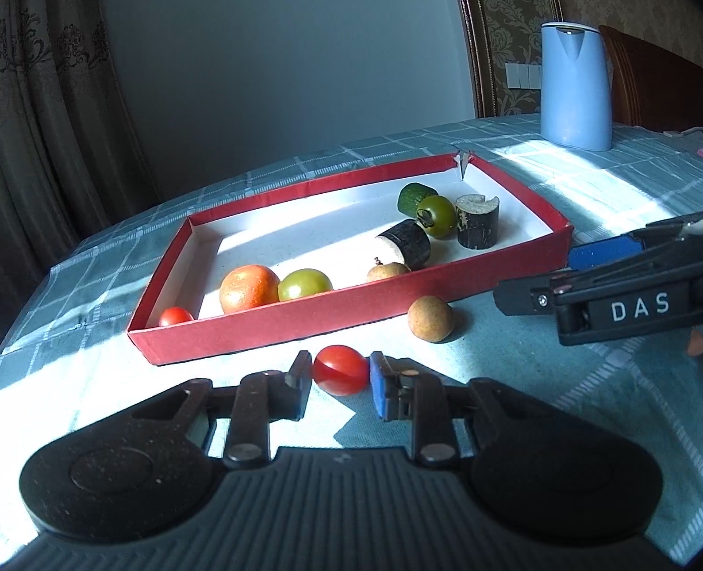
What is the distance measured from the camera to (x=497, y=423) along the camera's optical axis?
0.068m

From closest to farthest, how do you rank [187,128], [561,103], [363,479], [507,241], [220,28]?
[363,479], [507,241], [561,103], [220,28], [187,128]

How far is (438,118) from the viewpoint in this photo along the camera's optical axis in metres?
1.016

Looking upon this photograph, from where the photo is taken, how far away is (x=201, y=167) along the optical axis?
3.550 ft

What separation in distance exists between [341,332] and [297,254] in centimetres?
10.5

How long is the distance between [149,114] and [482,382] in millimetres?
1325

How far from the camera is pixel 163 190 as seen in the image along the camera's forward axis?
1113 millimetres

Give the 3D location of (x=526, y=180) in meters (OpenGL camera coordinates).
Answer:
(0.207, 0.122, -0.337)

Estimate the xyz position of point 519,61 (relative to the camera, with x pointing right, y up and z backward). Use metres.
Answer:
(0.562, 0.734, -0.798)

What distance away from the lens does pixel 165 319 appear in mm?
198

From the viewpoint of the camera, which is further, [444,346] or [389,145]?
[389,145]

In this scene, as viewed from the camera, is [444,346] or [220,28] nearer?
[444,346]

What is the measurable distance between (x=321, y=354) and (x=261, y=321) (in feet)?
0.182

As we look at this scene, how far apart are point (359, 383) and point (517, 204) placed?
223 millimetres

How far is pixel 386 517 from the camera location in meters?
0.044

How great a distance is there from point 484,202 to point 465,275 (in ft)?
0.269

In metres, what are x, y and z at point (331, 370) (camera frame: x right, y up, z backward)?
(-0.009, -0.037, -0.141)

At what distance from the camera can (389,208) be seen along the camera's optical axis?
12.66 inches

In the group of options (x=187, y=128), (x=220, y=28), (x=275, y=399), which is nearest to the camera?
(x=275, y=399)

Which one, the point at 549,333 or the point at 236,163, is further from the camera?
the point at 236,163

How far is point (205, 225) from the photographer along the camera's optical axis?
33.1 centimetres

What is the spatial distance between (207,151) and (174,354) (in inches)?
42.79

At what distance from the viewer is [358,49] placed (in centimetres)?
87.2
